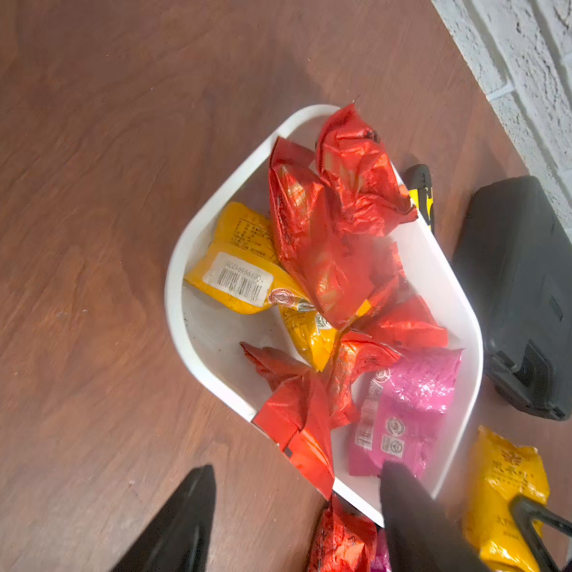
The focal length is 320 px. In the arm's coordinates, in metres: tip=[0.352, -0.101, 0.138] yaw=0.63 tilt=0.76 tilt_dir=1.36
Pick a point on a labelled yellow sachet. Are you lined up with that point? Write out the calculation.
Labelled yellow sachet: at (236, 268)
Going straight down, the gripper lands at: (184, 382)
Gap right in the image ≈ 0.017 m
Gap up in the image ≈ 0.064 m
Image right, in the arm's axes = (cos(yaw), sin(yaw)) = (cos(0.63), sin(0.63)) = (0.808, 0.589)
Image up, in the arm's axes = (-sin(yaw), cos(yaw)) = (-0.589, 0.808)
Move = gap right × image right + gap up × image up = 0.017 × (0.808, 0.589) + 0.064 × (-0.589, 0.808) = (-0.024, 0.062) m
Target = tip + move = (0.352, -0.101) + (-0.024, 0.062) = (0.328, -0.039) m
Distance to move = √((-0.024)² + 0.062²) = 0.066 m
Lined up (within 0.02 m)? 0.066 ≥ 0.02, so no
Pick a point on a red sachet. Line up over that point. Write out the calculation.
Red sachet: at (296, 421)
Going straight down, the gripper lands at: (184, 382)
Gap right in the image ≈ 0.029 m
Gap up in the image ≈ -0.005 m
Image right, in the arm's axes = (cos(yaw), sin(yaw)) = (cos(0.63), sin(0.63)) = (0.808, 0.589)
Image up, in the arm's axes = (-sin(yaw), cos(yaw)) = (-0.589, 0.808)
Move = gap right × image right + gap up × image up = 0.029 × (0.808, 0.589) + (-0.005) × (-0.589, 0.808) = (0.026, 0.013) m
Target = tip + move = (0.352, -0.101) + (0.026, 0.013) = (0.378, -0.088) m
Distance to move = √(0.026² + 0.013²) = 0.029 m
Already lined up (within 0.02 m)? 0.029 ≥ 0.02, so no
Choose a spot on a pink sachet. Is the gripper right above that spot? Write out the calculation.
Pink sachet: at (409, 406)
Going straight down, the gripper lands at: (184, 382)
Gap right in the image ≈ 0.151 m
Gap up in the image ≈ -0.029 m
Image right, in the arm's axes = (cos(yaw), sin(yaw)) = (cos(0.63), sin(0.63)) = (0.808, 0.589)
Image up, in the arm's axes = (-sin(yaw), cos(yaw)) = (-0.589, 0.808)
Move = gap right × image right + gap up × image up = 0.151 × (0.808, 0.589) + (-0.029) × (-0.589, 0.808) = (0.139, 0.066) m
Target = tip + move = (0.352, -0.101) + (0.139, 0.066) = (0.491, -0.035) m
Distance to move = √(0.139² + 0.066²) = 0.154 m
Lined up (within 0.02 m)? 0.154 ≥ 0.02, so no
